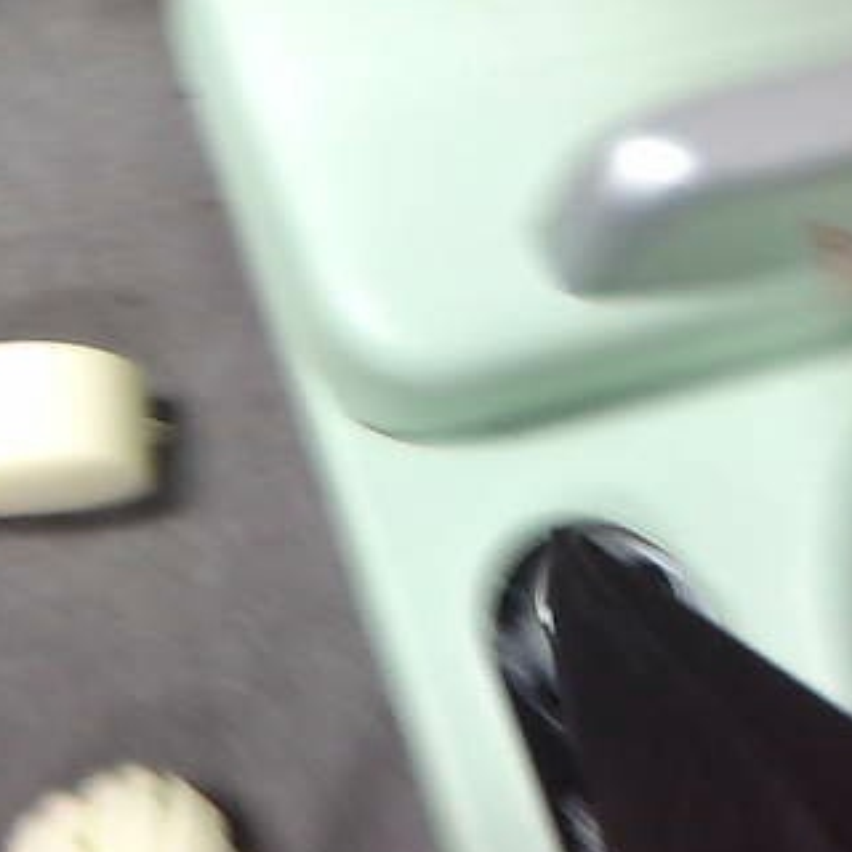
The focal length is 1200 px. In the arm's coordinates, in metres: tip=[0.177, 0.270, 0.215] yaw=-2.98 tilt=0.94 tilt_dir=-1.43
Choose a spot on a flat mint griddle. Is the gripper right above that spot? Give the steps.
Flat mint griddle: at (589, 25)
Where the gripper would land: (231, 837)
Error right in the picture: about 0.082 m
Error up in the picture: about 0.174 m
Picture right, in the arm's axes = (cos(yaw), sin(yaw)) = (cos(-2.98), sin(-2.98)) = (-0.987, -0.161)
Picture up, in the arm's axes = (-sin(yaw), cos(yaw)) = (0.161, -0.987)
Move = error right * picture right + error up * picture up = 0.082 * (-0.987, -0.161) + 0.174 * (0.161, -0.987) = (-0.053, -0.185) m
New position = tip + move = (0.177, 0.270) + (-0.053, -0.185) = (0.124, 0.085) m
Length of the move = sqrt((-0.053)^2 + (-0.185)^2) = 0.192 m
Lined up (within 0.02 m)? 0.192 >= 0.02, so no
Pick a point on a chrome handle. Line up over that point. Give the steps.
Chrome handle: at (808, 123)
Where the gripper would land: (231, 837)
Error right in the picture: about 0.109 m
Error up in the picture: about 0.116 m
Picture right, in the arm's axes = (cos(yaw), sin(yaw)) = (cos(-2.98), sin(-2.98)) = (-0.987, -0.161)
Picture up, in the arm's axes = (-sin(yaw), cos(yaw)) = (0.161, -0.987)
Move = error right * picture right + error up * picture up = 0.109 * (-0.987, -0.161) + 0.116 * (0.161, -0.987) = (-0.089, -0.132) m
New position = tip + move = (0.177, 0.270) + (-0.089, -0.132) = (0.088, 0.138) m
Length of the move = sqrt((-0.089)^2 + (-0.132)^2) = 0.159 m
Lined up to begin with (within 0.02 m)? 0.159 >= 0.02, so no
